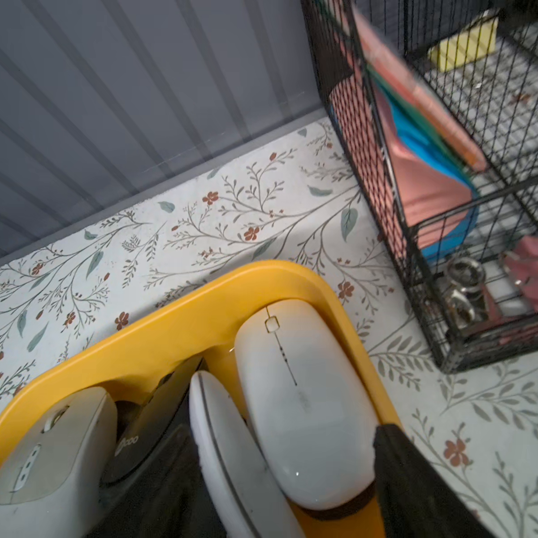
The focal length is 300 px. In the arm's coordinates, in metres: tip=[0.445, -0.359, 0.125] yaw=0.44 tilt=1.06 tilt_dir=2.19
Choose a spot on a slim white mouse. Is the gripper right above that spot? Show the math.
Slim white mouse: pixel (225, 447)
Spot straight below the gripper: (311, 447)
Offset right in the image: about -0.032 m
Offset up in the image: about 0.000 m
Image right, in the arm's axes = (cos(yaw), sin(yaw)) = (cos(0.44), sin(0.44)) = (0.905, 0.426)
Image up, in the arm's axes = (-sin(yaw), cos(yaw)) = (-0.426, 0.905)
Move = offset right * image right + offset up * image up = -0.032 * (0.905, 0.426) + 0.000 * (-0.426, 0.905) = (-0.029, -0.014) m
Goal = tip + move = (0.445, -0.359) + (-0.029, -0.014) = (0.416, -0.373) m
Distance to move = sqrt((-0.029)^2 + (-0.014)^2) = 0.032 m
Lined up (within 0.02 m)? 0.032 >= 0.02, so no
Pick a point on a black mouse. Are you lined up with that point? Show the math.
Black mouse: pixel (141, 433)
Spot straight below the gripper: (311, 447)
Offset right in the image: about -0.098 m
Offset up in the image: about 0.008 m
Image right, in the arm's axes = (cos(yaw), sin(yaw)) = (cos(0.44), sin(0.44)) = (0.905, 0.426)
Image up, in the arm's axes = (-sin(yaw), cos(yaw)) = (-0.426, 0.905)
Move = offset right * image right + offset up * image up = -0.098 * (0.905, 0.426) + 0.008 * (-0.426, 0.905) = (-0.092, -0.035) m
Goal = tip + move = (0.445, -0.359) + (-0.092, -0.035) = (0.353, -0.394) m
Distance to move = sqrt((-0.092)^2 + (-0.035)^2) = 0.098 m
Lined up (within 0.02 m)? 0.098 >= 0.02, so no
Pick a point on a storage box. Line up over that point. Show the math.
Storage box: pixel (150, 336)
Spot straight below the gripper: (311, 447)
Offset right in the image: about -0.106 m
Offset up in the image: about 0.062 m
Image right, in the arm's axes = (cos(yaw), sin(yaw)) = (cos(0.44), sin(0.44)) = (0.905, 0.426)
Image up, in the arm's axes = (-sin(yaw), cos(yaw)) = (-0.426, 0.905)
Move = offset right * image right + offset up * image up = -0.106 * (0.905, 0.426) + 0.062 * (-0.426, 0.905) = (-0.122, 0.011) m
Goal = tip + move = (0.445, -0.359) + (-0.122, 0.011) = (0.323, -0.348) m
Distance to move = sqrt((-0.122)^2 + 0.011^2) = 0.122 m
Lined up to begin with (within 0.02 m)? 0.122 >= 0.02, so no
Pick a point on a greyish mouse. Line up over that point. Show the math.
Greyish mouse: pixel (53, 456)
Spot straight below the gripper: (311, 447)
Offset right in the image: about -0.150 m
Offset up in the image: about -0.001 m
Image right, in the arm's axes = (cos(yaw), sin(yaw)) = (cos(0.44), sin(0.44)) = (0.905, 0.426)
Image up, in the arm's axes = (-sin(yaw), cos(yaw)) = (-0.426, 0.905)
Move = offset right * image right + offset up * image up = -0.150 * (0.905, 0.426) + (-0.001) * (-0.426, 0.905) = (-0.135, -0.065) m
Goal = tip + move = (0.445, -0.359) + (-0.135, -0.065) = (0.310, -0.424) m
Distance to move = sqrt((-0.135)^2 + (-0.065)^2) = 0.150 m
Lined up to begin with (within 0.02 m)? 0.150 >= 0.02, so no
